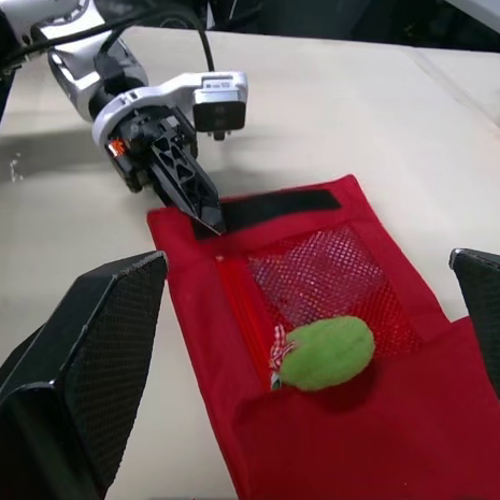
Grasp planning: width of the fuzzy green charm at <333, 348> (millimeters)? 36 millimeters
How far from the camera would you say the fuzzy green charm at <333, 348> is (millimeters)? 226 millimeters
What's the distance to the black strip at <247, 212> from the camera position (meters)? 0.334 meters
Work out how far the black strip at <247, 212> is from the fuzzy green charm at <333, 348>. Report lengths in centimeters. 14.4 centimeters
